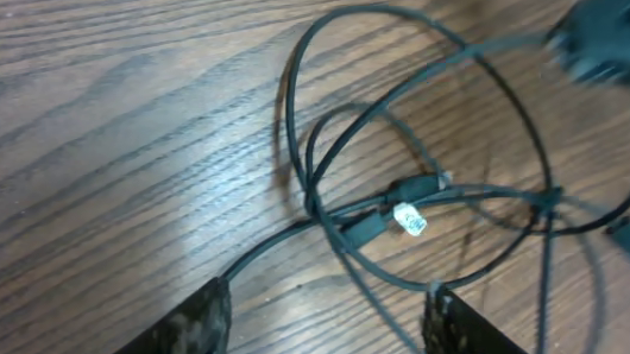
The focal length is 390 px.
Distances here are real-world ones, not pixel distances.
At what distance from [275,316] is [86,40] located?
5.73 inches

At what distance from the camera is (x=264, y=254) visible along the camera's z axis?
182 mm

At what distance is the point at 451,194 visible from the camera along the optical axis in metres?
0.22

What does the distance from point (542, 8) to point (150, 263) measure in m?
0.30

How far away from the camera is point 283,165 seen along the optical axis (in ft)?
0.62

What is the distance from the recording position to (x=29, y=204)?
0.500 feet

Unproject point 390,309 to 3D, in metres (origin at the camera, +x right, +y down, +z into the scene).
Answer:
(0.040, 0.069, 0.203)

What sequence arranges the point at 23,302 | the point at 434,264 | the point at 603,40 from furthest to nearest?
the point at 434,264, the point at 23,302, the point at 603,40

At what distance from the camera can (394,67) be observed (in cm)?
21.7

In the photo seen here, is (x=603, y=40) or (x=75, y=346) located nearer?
(x=603, y=40)

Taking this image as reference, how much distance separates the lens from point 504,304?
0.23 meters

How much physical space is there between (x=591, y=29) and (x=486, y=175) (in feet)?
0.44

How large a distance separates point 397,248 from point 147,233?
4.84 inches

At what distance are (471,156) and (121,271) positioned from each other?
0.20 metres

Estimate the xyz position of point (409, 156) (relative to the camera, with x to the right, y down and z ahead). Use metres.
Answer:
(0.053, -0.012, 0.216)

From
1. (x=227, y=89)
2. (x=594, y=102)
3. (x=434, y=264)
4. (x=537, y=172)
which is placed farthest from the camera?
(x=594, y=102)

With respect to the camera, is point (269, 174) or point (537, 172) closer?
point (269, 174)

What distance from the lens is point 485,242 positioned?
0.754ft

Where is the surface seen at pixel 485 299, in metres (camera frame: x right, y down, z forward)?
(0.101, 0.073, 0.226)

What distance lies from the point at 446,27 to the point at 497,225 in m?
0.13

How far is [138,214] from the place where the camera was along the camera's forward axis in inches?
6.51

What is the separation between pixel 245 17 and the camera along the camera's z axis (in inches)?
7.43
